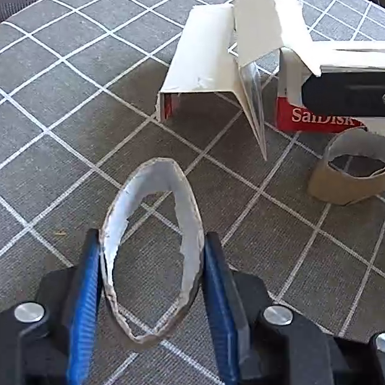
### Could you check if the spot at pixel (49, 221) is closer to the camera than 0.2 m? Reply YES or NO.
YES

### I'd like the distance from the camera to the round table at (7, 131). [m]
0.166 m

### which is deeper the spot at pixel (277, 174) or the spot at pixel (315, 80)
the spot at pixel (277, 174)

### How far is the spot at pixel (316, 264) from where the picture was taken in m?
0.159 m

